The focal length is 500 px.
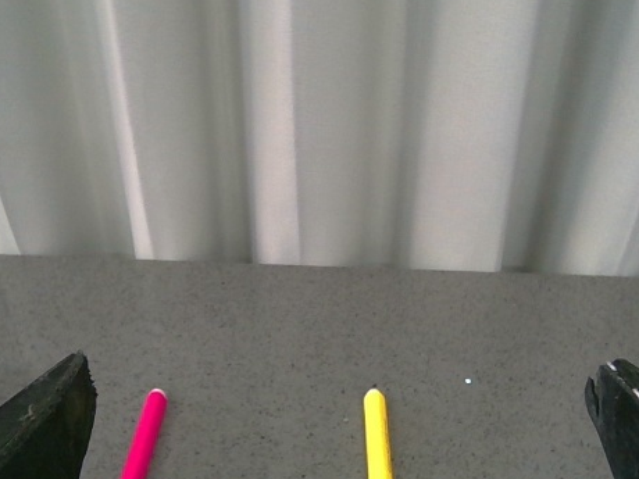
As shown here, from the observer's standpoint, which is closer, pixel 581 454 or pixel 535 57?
pixel 581 454

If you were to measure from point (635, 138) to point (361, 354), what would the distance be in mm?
350

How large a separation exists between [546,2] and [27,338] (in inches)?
22.96

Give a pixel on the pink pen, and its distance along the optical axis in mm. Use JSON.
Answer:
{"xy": [136, 469], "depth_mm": 330}

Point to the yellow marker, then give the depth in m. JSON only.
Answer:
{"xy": [379, 467], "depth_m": 0.339}

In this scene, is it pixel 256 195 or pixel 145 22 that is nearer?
pixel 145 22

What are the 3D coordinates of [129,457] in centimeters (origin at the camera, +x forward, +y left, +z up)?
(33.8, 13.5, -15.4)

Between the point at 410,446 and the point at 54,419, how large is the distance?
0.330 m

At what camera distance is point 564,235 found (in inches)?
23.07

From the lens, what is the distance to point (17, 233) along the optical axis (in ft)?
1.811

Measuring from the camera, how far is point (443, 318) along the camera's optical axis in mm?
495

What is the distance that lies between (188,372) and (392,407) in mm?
173

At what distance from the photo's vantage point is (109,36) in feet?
1.529

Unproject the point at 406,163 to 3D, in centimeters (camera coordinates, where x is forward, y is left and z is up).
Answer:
(55.0, -9.3, 8.3)

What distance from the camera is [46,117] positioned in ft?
1.706

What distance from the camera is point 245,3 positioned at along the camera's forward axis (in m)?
0.467

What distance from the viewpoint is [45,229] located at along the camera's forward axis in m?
0.564

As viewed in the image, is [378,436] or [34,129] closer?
[378,436]

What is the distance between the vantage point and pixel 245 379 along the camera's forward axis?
1.366 feet
